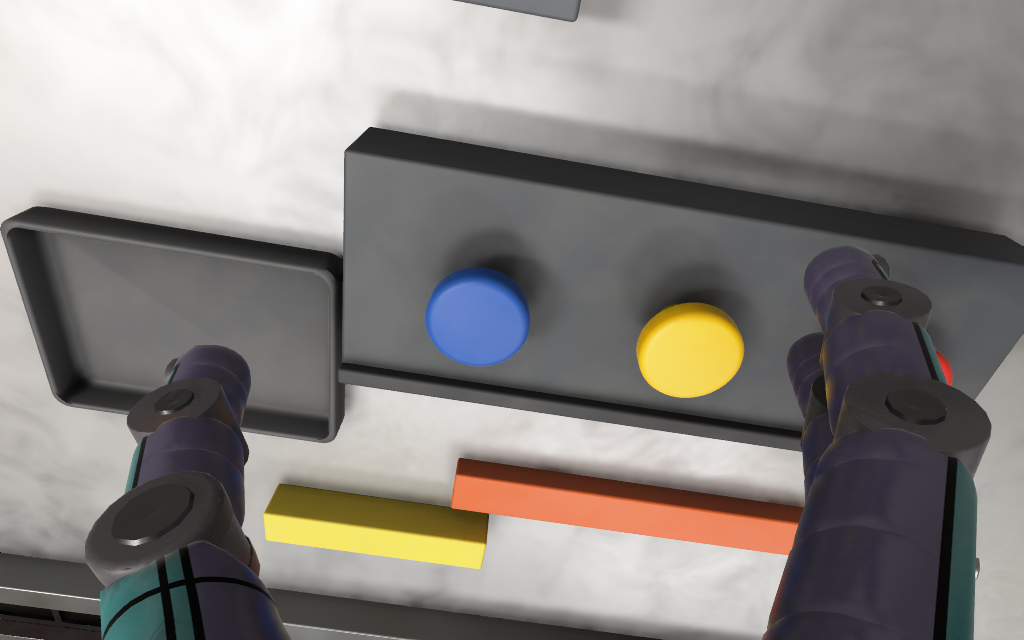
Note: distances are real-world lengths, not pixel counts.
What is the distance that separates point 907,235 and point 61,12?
1.372ft

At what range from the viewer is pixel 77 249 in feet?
1.109

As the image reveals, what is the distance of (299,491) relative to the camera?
43.4 cm

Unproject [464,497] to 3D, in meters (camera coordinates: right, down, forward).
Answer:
(-0.034, 0.125, 0.414)

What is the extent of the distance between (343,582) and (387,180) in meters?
0.382

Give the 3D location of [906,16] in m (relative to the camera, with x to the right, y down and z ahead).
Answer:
(0.179, -0.138, 0.266)

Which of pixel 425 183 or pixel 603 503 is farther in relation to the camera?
pixel 603 503

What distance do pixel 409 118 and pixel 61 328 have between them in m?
0.259

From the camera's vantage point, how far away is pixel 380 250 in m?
0.281

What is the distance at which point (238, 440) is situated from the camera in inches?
3.16

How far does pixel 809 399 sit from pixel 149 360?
0.404 m

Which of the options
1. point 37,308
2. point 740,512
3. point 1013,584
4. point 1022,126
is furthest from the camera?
point 1013,584

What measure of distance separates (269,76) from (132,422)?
0.260 m

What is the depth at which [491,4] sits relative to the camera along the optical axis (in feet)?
0.726

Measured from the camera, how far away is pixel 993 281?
0.277m

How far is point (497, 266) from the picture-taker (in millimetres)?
283

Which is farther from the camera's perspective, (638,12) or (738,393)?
(738,393)

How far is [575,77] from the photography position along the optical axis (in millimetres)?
284

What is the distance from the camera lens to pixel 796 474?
1.360 feet

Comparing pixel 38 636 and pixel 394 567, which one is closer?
pixel 394 567

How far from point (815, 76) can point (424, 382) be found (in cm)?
24.6

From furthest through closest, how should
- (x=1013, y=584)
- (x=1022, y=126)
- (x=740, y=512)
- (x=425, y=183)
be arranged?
(x=1013, y=584) > (x=740, y=512) > (x=1022, y=126) > (x=425, y=183)

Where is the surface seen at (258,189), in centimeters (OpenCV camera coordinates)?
(-13.9, -7.1, 32.0)
